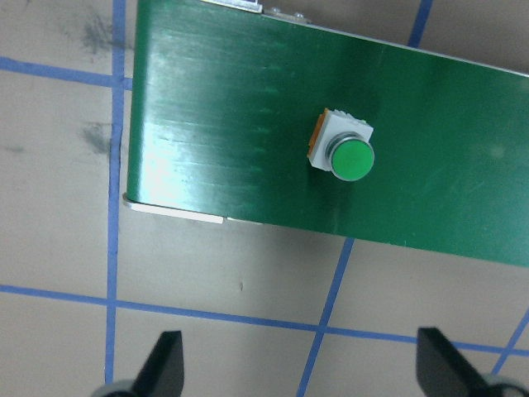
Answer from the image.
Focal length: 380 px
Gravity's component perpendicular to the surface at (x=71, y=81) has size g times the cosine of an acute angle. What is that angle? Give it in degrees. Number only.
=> 0
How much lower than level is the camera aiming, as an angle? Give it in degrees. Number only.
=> 66
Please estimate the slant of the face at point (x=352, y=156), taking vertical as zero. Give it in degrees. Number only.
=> 88
